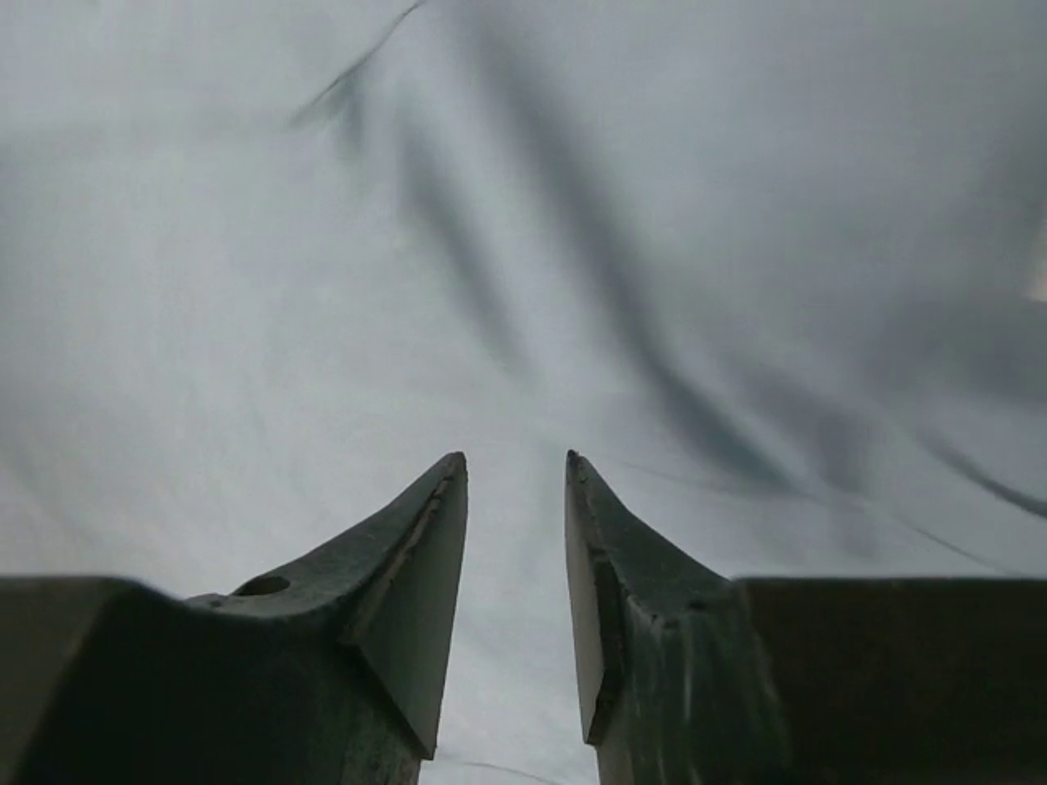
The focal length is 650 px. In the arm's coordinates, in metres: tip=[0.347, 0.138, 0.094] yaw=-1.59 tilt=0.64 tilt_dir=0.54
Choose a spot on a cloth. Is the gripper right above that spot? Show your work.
Cloth: at (707, 246)
Spot straight below the gripper: (607, 372)
Offset right in the picture ≈ 0.029 m
Offset up in the picture ≈ 0.043 m
Picture right, in the arm's axes = (cos(yaw), sin(yaw)) = (cos(-1.59), sin(-1.59)) = (-0.019, -1.000)
Picture up, in the arm's axes = (-sin(yaw), cos(yaw)) = (1.000, -0.019)
Move = offset right × picture right + offset up × picture up = 0.029 × (-0.019, -1.000) + 0.043 × (1.000, -0.019) = (0.042, -0.030) m
Target = tip + move = (0.347, 0.138) + (0.042, -0.030) = (0.389, 0.108) m
Distance to move = √(0.042² + (-0.030)²) = 0.052 m
Lined up (within 0.02 m)? 0.052 ≥ 0.02, so no
